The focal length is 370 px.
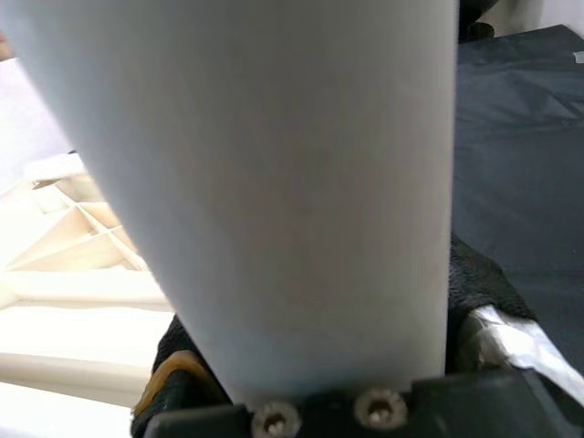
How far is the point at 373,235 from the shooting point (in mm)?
54

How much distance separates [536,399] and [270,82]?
0.06 metres

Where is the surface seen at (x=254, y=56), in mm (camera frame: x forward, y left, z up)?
(39, 4, 17)

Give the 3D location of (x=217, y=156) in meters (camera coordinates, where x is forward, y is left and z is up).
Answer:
(0.045, 0.009, 0.007)

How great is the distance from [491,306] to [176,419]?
0.06 metres

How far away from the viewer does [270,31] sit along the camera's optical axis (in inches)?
1.52

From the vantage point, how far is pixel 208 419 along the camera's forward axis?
6.1 cm

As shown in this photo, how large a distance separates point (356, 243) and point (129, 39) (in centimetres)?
3.8

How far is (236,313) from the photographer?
0.196ft

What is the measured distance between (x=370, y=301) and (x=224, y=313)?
0.02m

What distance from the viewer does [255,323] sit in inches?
2.39

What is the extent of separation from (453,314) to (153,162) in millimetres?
54

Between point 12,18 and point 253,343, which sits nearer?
point 12,18

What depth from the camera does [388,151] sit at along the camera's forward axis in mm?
48

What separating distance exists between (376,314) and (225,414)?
3.0cm

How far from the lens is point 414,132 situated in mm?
49

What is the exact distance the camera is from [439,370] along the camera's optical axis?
0.07 meters

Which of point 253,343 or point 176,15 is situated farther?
point 253,343

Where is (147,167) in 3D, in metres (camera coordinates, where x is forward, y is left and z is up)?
(0.047, 0.019, 0.006)

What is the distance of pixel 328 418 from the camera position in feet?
0.19
